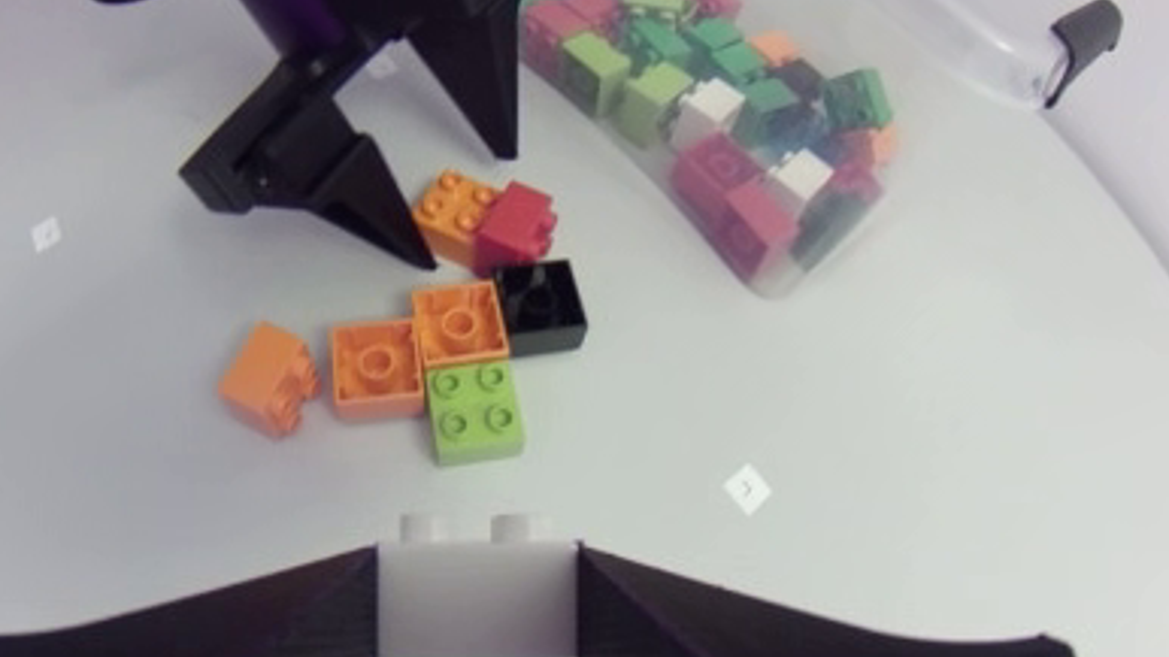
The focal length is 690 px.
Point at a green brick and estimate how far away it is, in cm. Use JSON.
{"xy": [470, 389], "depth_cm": 24.7}
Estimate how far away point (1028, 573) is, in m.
0.243
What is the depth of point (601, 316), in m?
0.285
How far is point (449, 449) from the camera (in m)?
0.237
